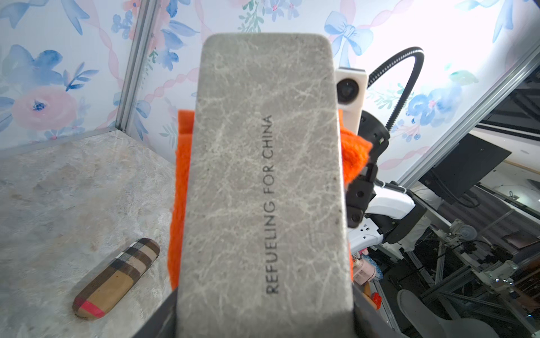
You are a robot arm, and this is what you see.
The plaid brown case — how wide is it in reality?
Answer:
Approximately 0.062 m
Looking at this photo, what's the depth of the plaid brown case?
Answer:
Approximately 0.354 m
